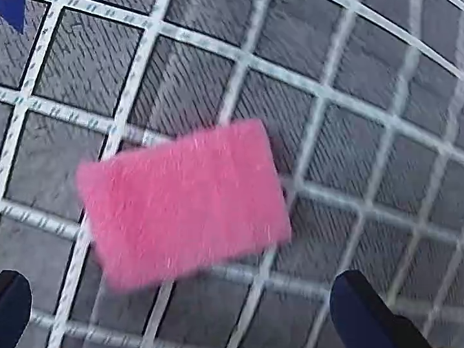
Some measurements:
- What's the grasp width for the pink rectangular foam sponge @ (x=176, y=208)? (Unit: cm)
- Approximately 4.4 centimetres.
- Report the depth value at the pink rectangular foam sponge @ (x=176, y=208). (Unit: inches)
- Approximately 5.2 inches.
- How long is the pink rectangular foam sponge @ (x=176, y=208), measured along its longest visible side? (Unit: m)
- Approximately 0.066 metres.
